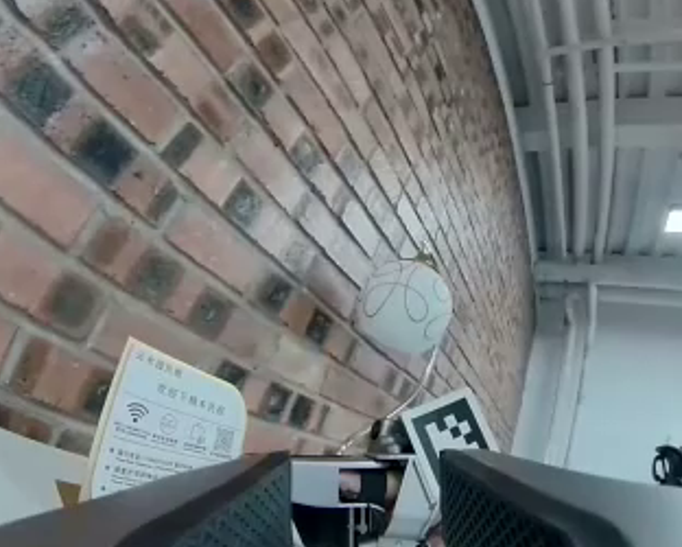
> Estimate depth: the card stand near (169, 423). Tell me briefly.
Its depth is about 197 millimeters.
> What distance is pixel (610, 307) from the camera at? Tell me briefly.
I'd estimate 2471 millimeters.
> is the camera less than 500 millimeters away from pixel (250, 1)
yes
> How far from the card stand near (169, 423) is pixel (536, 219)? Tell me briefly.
~2855 millimeters
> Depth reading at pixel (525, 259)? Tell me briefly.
Looks like 2045 millimeters.
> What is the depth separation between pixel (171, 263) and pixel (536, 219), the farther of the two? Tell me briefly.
Roughly 2111 millimeters farther from the camera.
